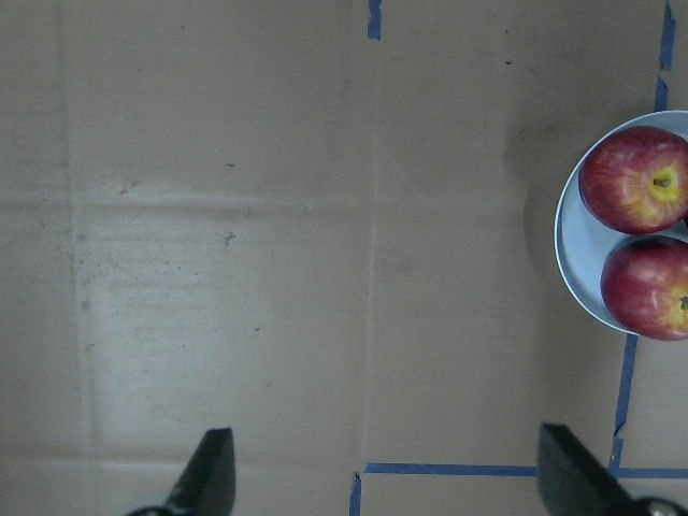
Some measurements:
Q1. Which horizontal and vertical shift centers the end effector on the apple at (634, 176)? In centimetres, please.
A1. Jog 18.5 cm right and 9.5 cm up.

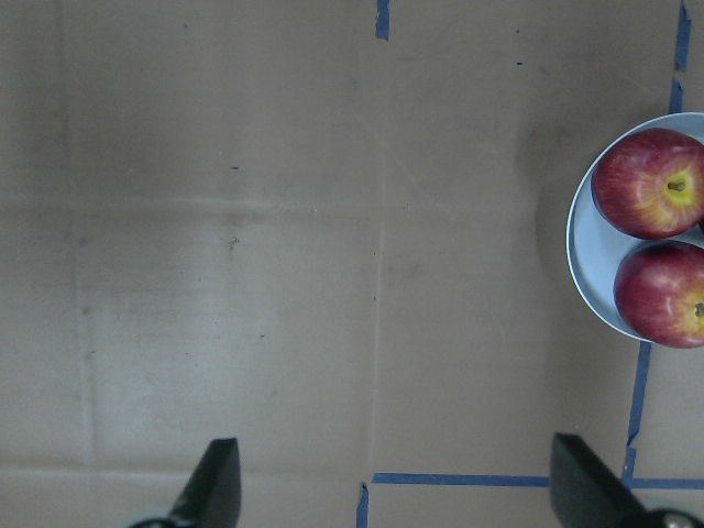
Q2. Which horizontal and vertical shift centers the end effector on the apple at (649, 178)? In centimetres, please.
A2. Jog 18.5 cm right and 9.7 cm up.

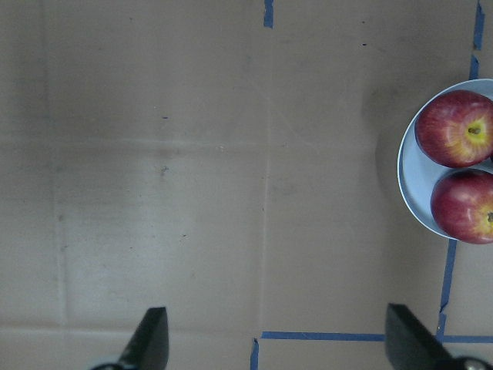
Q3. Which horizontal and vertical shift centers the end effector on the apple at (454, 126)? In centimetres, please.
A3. Jog 18.5 cm right and 9.5 cm up.

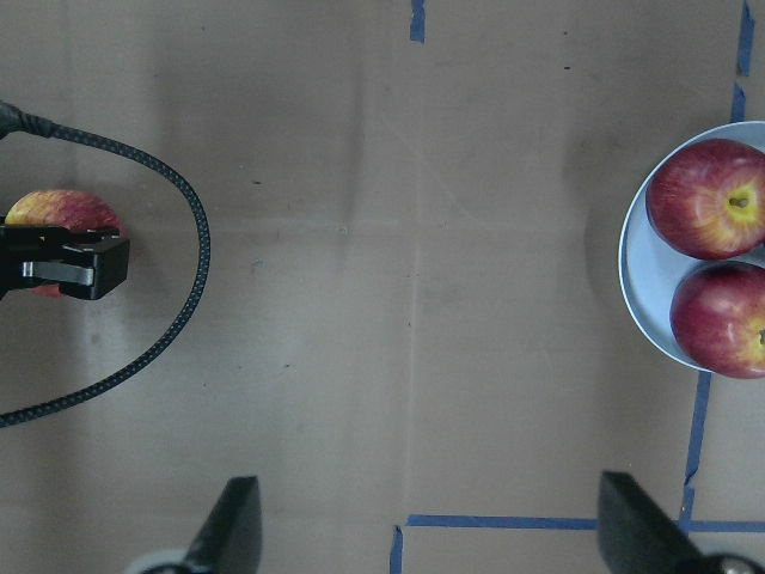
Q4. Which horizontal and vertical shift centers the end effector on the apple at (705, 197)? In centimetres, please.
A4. Jog 18.5 cm right and 9.4 cm up.

